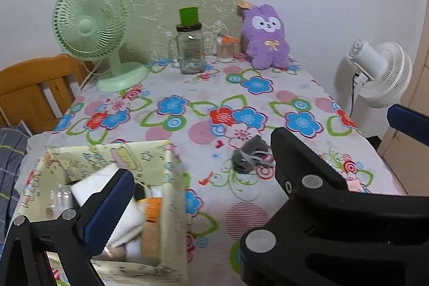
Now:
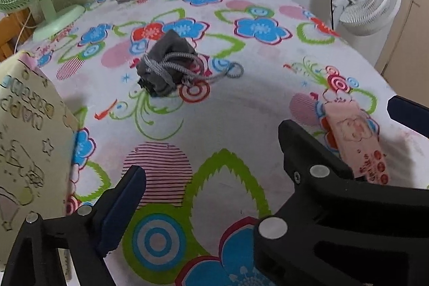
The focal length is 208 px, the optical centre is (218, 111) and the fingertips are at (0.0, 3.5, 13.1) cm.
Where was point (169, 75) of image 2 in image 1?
[253, 163]
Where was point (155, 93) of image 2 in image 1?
[241, 171]
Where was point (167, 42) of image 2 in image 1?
[256, 144]
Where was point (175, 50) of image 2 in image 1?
[260, 149]
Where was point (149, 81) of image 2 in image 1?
[242, 166]
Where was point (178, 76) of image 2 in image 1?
[256, 162]
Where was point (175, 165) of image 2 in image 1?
[258, 216]
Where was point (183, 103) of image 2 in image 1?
[259, 179]
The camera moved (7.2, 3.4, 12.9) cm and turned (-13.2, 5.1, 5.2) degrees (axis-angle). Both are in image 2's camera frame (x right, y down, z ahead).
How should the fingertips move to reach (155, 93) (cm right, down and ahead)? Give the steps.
In image 1: (241, 171)
Lens distortion: small
With the camera's turn undone = (241, 171) rotated by (13.2, -5.1, -5.2) degrees = (225, 120)
Parallax in x = 225 - 155 = 70 px
Pixels from centre = 225 - 218 = 7 px
Depth = (focal length · move right - pixels from centre · move ahead) / parallax = (208 · 7.2 - 7 · 12.9) / 70 = (1497.6 - 90.3) / 70 = 1407.3 / 70 = 20.1 cm
Right of the camera ≈ -6.4 cm
Down from the camera ≈ -1.8 cm
From the fingertips = (right, down, depth) - fingertips = (-6.4, -1.8, 20.1) - (0.0, 3.5, 13.1) = (-6.4, -5.3, 7.0) cm
If I closed now, would that point be between the fingertips? no
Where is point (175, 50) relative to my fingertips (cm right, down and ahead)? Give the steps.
In image 1: (260, 149)
Lens distortion: small
With the camera's turn undone = (260, 149) rotated by (13.2, -5.1, -5.2) degrees = (242, 97)
Parallax in x = 242 - 175 = 67 px
Pixels from centre = 242 - 218 = 24 px
Depth = (focal length · move right - pixels from centre · move ahead) / parallax = (208 · 7.2 - 24 · 12.9) / 67 = (1497.6 - 309.6) / 67 = 1188 / 67 = 17.7 cm
Right of the camera ≈ -3.9 cm
Down from the camera ≈ -5.5 cm
From the fingertips = (right, down, depth) - fingertips = (-3.9, -5.5, 17.7) - (0.0, 3.5, 13.1) = (-3.9, -9.0, 4.6) cm
If I closed now, would that point be between the fingertips? no
